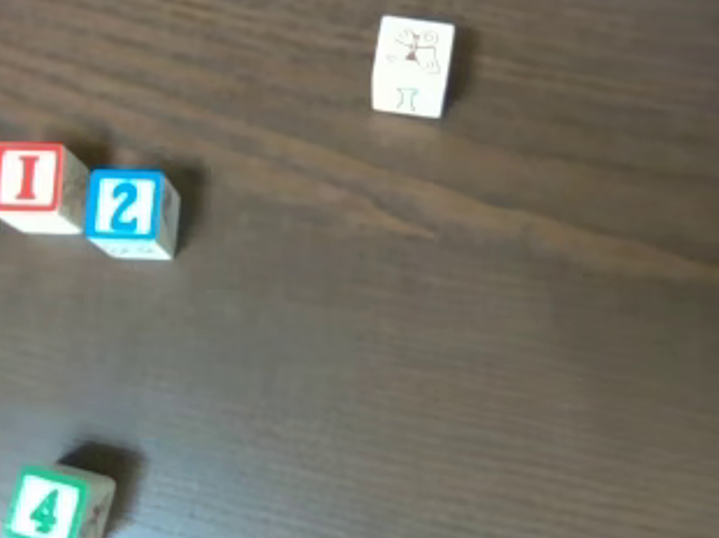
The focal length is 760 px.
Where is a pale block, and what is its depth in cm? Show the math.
Position in the image: (414, 49)
Edges: (374, 61), (447, 72)
Size in the image = sqrt((447 - 374)^2 + (72 - 61)^2) = 74 px
Physical size: about 3.0 cm
Depth = focal length * physical size / size in the image = 760 * 3.0 / 74 = 30.8 cm
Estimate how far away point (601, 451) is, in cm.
31.6
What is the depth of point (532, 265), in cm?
32.6
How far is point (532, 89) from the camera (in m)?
0.335
